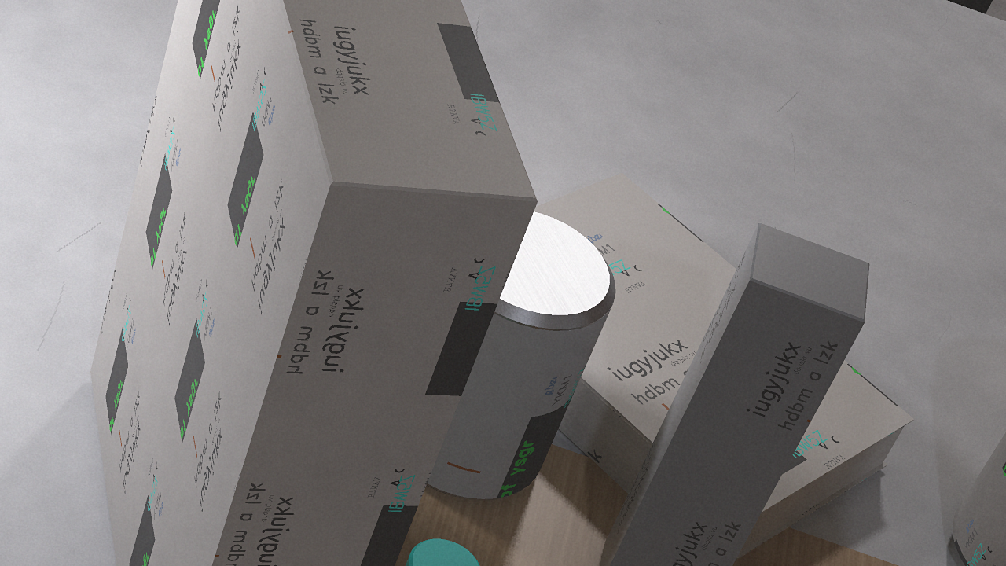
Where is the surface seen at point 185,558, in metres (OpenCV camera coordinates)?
(-0.108, 0.094, 0.710)

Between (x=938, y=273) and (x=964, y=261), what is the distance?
26 millimetres

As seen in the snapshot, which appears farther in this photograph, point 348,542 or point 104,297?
point 104,297

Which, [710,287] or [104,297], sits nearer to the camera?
[104,297]

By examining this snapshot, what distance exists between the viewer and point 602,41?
122.6 centimetres

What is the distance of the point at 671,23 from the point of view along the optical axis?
1.265 meters

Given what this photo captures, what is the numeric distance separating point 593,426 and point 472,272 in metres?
0.336

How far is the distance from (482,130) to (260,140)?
77 mm

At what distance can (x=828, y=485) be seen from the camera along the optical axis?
95.9cm

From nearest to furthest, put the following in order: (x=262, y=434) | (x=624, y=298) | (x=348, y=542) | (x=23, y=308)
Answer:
(x=262, y=434)
(x=348, y=542)
(x=23, y=308)
(x=624, y=298)

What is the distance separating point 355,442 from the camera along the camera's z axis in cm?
65.0

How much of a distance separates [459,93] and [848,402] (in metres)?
0.408

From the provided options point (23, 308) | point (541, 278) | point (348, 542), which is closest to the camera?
point (348, 542)

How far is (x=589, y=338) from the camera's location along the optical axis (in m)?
0.855

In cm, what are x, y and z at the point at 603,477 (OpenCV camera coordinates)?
(4.5, 8.8, 93.8)

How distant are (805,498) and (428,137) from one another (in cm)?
40.0

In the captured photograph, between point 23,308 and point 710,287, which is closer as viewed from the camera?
point 23,308

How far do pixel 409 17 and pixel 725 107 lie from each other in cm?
58.2

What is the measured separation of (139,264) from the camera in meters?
0.809

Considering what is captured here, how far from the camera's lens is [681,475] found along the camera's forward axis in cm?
82.5

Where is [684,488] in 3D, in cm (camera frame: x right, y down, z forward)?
(7.2, 8.2, 82.9)

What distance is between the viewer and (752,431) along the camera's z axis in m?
0.805

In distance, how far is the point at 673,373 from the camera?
95.6cm
